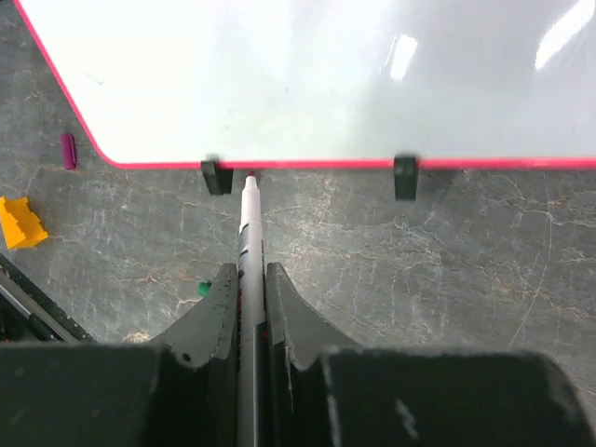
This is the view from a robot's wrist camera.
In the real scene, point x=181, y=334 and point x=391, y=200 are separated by 257 millimetres, point to point.
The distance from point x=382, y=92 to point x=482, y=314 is 170 millimetres.
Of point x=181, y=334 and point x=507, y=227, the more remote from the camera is point x=507, y=227.
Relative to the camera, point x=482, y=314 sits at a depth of 296 millimetres.
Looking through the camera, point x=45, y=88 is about 464 millimetres away.
